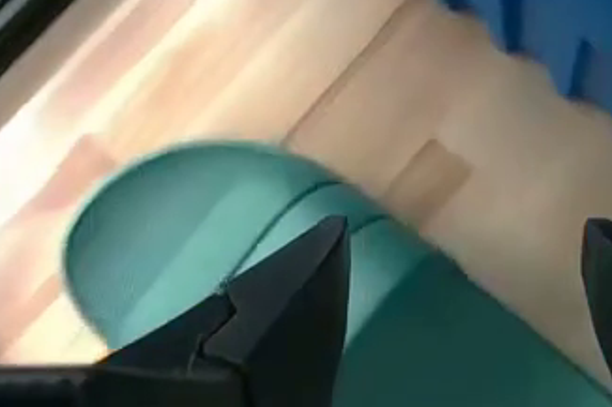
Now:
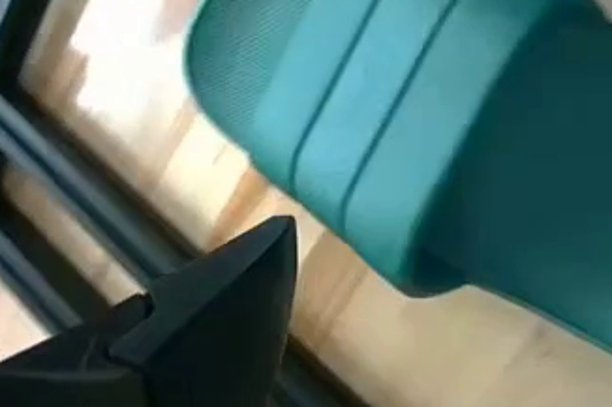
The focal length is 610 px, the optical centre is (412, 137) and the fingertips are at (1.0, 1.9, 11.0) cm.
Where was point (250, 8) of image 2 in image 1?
[149, 203]
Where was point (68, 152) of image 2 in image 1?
out of view
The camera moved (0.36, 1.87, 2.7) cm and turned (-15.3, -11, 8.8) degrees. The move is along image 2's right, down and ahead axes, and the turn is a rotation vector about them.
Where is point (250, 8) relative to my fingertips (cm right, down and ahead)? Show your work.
In image 1: (149, 203)
Lens distortion: small
With the camera's turn undone = (149, 203) rotated by (15.3, 11, -8.8) degrees = (279, 69)
Parallax in y = 69 - 8 = 61 px
Pixels from centre = 69 - 137 = -68 px
Depth = (focal length * move down - pixels from centre * move ahead) / parallax = (610 * 1.87 - (-68) * 2.7) / 61 = (1140.7 - (-183.6)) / 61 = 1324.3 / 61 = 21.7 cm
Right of the camera = (x - centre x) * depth / focal length = (250 - 412) * 21.7 / 610 = -5.8 cm
Down from the camera = (y - centre y) * depth / focal length = (8 - 137) * 21.7 / 610 = -4.6 cm
From the fingertips = (right, down, depth) - fingertips = (-5.8, -4.6, 21.7) - (1.0, 1.9, 11.0) = (-6.8, -6.5, 10.7) cm
Would closing now pinch that exact spot? no
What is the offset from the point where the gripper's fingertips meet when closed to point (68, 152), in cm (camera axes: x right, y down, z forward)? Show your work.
In image 1: out of view, so can't triangulate
Estimated depth ~ 27.5 cm
Right of the camera ~ -15.7 cm
Down from the camera ~ 0.7 cm
From the fingertips = (right, down, depth) - fingertips = (-15.7, 0.7, 27.5) - (1.0, 1.9, 11.0) = (-16.7, -1.2, 16.5) cm
Would closing now pinch that exact spot? no
